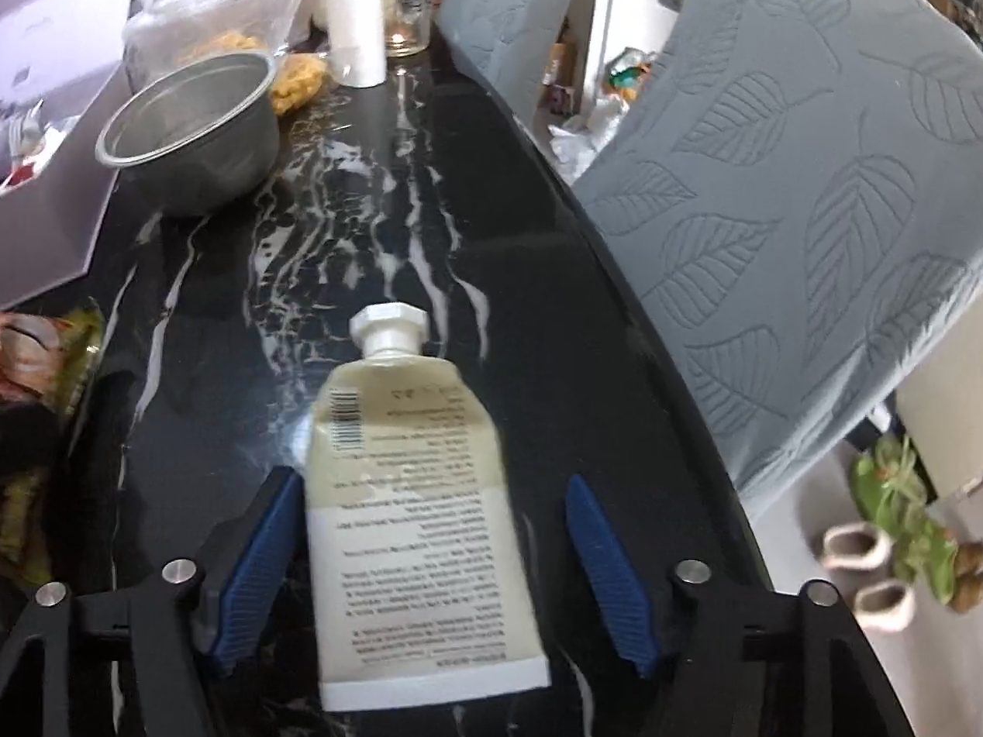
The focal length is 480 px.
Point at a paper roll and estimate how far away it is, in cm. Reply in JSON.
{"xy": [358, 20], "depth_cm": 28.1}
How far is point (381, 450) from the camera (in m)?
0.113
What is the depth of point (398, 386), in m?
0.116
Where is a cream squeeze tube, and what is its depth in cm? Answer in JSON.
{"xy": [408, 501], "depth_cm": 10.8}
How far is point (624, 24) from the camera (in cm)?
148.3
